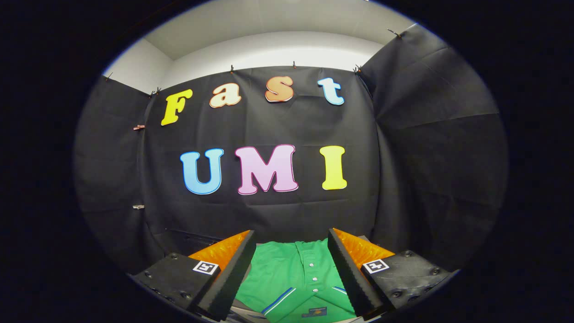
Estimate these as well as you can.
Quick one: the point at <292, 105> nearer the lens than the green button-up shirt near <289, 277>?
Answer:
No.
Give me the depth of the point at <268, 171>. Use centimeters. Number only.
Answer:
86.6
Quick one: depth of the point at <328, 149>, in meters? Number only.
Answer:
0.898
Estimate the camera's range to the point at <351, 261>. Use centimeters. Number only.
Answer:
7.5
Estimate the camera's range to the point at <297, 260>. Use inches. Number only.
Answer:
11.1
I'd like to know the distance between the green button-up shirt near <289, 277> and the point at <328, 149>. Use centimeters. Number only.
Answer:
80.6
